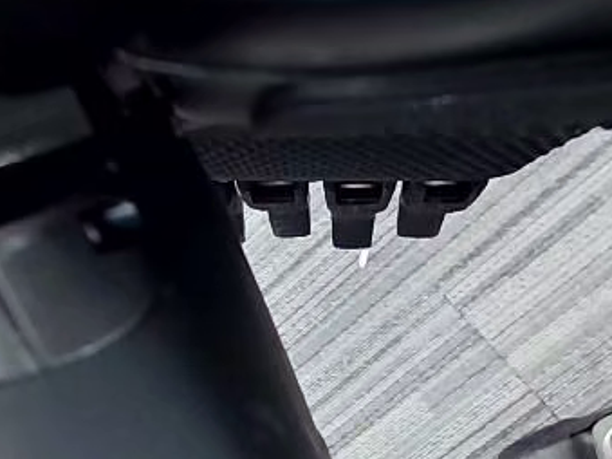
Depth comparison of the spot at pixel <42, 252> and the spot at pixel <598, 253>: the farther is the spot at pixel <598, 253>.
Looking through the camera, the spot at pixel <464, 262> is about 59.5 centimetres away.
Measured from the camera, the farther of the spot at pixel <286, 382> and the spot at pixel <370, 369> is the spot at pixel <370, 369>.
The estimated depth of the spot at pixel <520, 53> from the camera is 4.9 centimetres.
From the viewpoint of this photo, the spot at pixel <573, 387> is 52.5 centimetres away.
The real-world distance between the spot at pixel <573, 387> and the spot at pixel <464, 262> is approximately 16.7 centimetres.
